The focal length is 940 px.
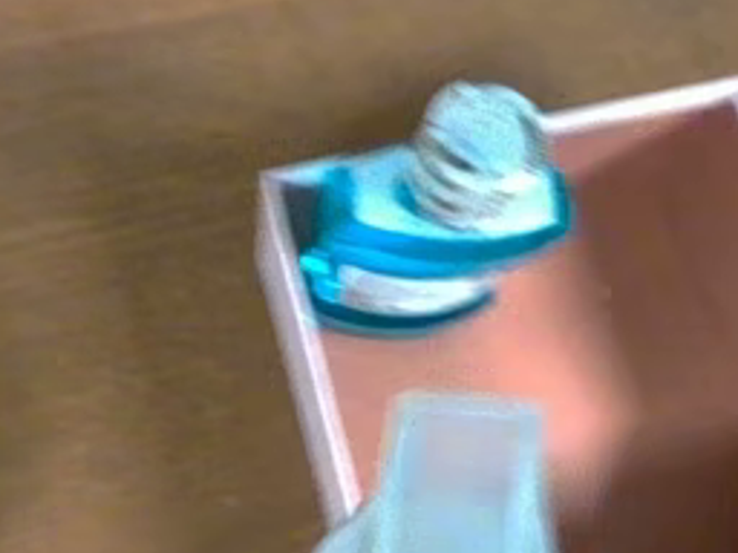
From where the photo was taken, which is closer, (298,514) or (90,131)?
(298,514)

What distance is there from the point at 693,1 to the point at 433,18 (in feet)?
0.461

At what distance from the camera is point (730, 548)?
39.3cm

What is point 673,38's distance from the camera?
0.471 m

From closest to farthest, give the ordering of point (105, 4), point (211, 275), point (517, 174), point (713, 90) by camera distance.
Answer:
point (517, 174)
point (713, 90)
point (211, 275)
point (105, 4)

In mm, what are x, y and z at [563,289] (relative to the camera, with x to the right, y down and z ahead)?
(89, 6, 420)

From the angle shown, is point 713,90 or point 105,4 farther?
point 105,4

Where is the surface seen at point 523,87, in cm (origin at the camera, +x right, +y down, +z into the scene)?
(7.5, -9.1, 45.0)

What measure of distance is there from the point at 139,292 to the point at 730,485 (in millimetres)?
268

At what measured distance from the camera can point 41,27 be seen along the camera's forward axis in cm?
42.8

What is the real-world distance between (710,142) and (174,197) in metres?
0.228

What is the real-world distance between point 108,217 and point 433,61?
0.547 feet

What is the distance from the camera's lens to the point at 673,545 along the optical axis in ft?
1.281

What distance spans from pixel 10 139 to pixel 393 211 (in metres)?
0.214

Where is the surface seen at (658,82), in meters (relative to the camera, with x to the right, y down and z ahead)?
(0.145, -0.097, 0.461)

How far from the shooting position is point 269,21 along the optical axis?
1.452 ft

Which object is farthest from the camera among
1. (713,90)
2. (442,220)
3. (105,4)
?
(105,4)

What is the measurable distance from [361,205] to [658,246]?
207 mm

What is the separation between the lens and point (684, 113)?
0.370m

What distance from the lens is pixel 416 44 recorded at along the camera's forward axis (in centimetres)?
44.9

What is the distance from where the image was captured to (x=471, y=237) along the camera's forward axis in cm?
27.8

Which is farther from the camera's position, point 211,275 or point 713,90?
point 211,275

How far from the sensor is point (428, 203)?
25.9 cm
